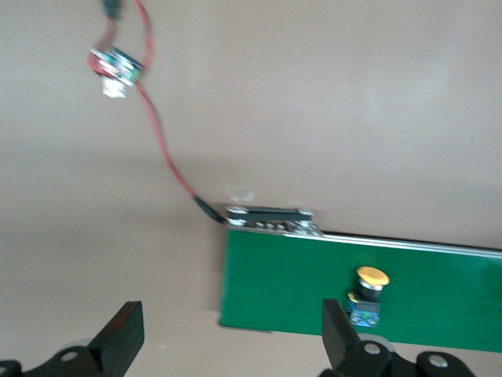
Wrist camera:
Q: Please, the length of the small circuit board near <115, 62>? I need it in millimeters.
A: 77 millimeters.
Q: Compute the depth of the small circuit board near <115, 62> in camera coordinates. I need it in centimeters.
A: 42.7 centimeters.
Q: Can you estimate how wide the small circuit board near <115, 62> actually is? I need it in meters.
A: 0.036 meters.
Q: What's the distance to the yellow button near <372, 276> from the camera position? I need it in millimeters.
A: 417 millimeters.
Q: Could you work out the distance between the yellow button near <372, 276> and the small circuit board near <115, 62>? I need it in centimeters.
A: 46.8 centimeters.
